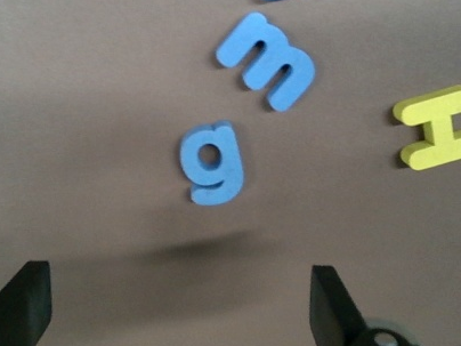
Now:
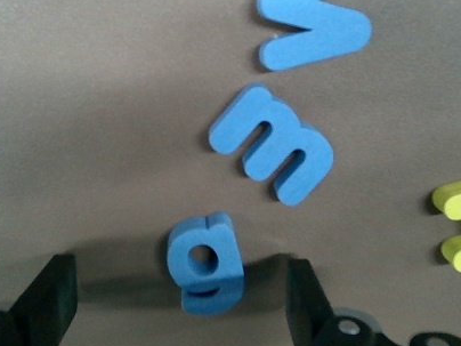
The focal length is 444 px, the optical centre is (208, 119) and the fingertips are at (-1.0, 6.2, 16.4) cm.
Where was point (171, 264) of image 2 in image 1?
[184, 161]
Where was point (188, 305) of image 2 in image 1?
[198, 196]
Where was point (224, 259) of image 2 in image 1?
[226, 156]
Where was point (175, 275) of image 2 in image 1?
[187, 170]
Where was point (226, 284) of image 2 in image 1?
[229, 178]
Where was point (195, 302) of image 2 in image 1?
[204, 193]
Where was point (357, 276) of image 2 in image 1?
[334, 177]
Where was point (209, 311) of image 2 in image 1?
[215, 200]
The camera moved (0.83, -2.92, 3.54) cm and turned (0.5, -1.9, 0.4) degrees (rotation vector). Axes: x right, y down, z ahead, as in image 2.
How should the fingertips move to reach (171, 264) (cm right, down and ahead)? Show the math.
Match in image 1: (184, 161)
Lens distortion: small
With the camera's turn undone = (184, 161) rotated by (-0.5, 1.9, -0.4) degrees = (199, 165)
Parallax in y = 165 − 264 = -99 px
Pixels from centre = 165 − 119 = 46 px
Depth = (focal length × move down − pixels from centre × move ahead) / parallax = (444 × (-2.92) − 46 × 3.54) / (-99) = (-1296.48 − 162.84) / (-99) = -1459.32 / (-99) = 14.7 cm
Right of the camera = (x − centre x) × depth / focal length = (171 − 208) × 14.7 / 444 = -1.2 cm
Down from the camera = (y − centre y) × depth / focal length = (264 − 119) × 14.7 / 444 = 4.8 cm
From the fingertips = (right, down, depth) − fingertips = (-1.2, 4.8, 14.7) − (-1.0, 6.2, 16.4) = (-0.2, -1.4, -1.7) cm
Between the fingers? maybe
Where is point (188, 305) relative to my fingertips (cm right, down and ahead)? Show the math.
Match in image 1: (198, 196)
Lens distortion: small
With the camera's turn undone = (198, 196) rotated by (-0.5, 1.9, -0.4) degrees = (213, 200)
Parallax in y = 200 − 305 = -105 px
Pixels from centre = 200 − 119 = 81 px
Depth = (focal length × move down − pixels from centre × move ahead) / parallax = (444 × (-2.92) − 81 × 3.54) / (-105) = (-1296.48 − 286.74) / (-105) = -1583.22 / (-105) = 15.1 cm
Right of the camera = (x − centre x) × depth / focal length = (188 − 208) × 15.1 / 444 = -0.7 cm
Down from the camera = (y − centre y) × depth / focal length = (305 − 119) × 15.1 / 444 = 6.3 cm
From the fingertips = (right, down, depth) − fingertips = (-0.7, 6.3, 15.1) − (-1.0, 6.2, 16.4) = (0.3, 0.1, -1.3) cm
Between the fingers? yes
